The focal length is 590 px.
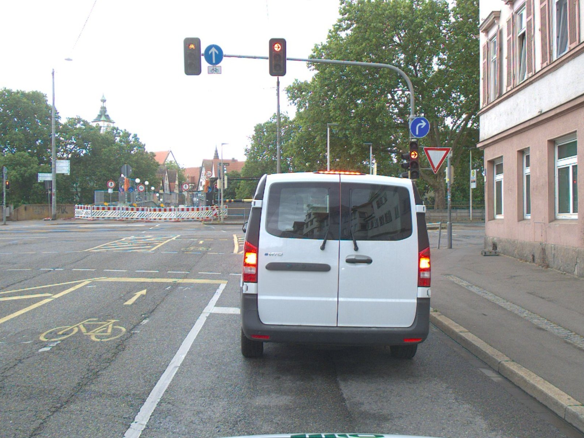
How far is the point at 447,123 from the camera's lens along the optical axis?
145 feet

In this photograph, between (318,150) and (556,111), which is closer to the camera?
(556,111)

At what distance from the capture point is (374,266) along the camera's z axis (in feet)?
17.8

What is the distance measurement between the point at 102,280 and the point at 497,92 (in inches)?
485

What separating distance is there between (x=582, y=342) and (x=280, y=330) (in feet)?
12.6

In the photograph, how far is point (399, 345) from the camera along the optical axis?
5545mm

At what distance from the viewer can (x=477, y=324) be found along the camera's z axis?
7577mm

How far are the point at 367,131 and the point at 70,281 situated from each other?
3328 cm

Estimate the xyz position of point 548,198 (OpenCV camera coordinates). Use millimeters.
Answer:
(6163, -465, 13995)

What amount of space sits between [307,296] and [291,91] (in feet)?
135

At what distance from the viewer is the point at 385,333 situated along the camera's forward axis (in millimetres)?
5346

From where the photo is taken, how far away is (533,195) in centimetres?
1502

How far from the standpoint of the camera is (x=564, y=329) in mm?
7663

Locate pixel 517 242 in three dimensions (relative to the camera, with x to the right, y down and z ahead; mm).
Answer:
(6241, 606, 16135)

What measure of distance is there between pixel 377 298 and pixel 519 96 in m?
12.3

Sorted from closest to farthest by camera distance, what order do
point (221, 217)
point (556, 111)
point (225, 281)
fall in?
point (225, 281) → point (556, 111) → point (221, 217)

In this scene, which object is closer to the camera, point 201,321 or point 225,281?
point 201,321

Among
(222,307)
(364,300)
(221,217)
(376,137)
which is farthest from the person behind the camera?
(221,217)

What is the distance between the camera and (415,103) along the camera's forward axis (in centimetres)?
5205

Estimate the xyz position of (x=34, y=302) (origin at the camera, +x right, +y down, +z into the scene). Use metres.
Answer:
(-4.07, 1.25, 9.42)

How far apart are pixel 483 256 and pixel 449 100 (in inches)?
1135

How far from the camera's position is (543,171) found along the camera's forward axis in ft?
46.8

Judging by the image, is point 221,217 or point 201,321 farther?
point 221,217
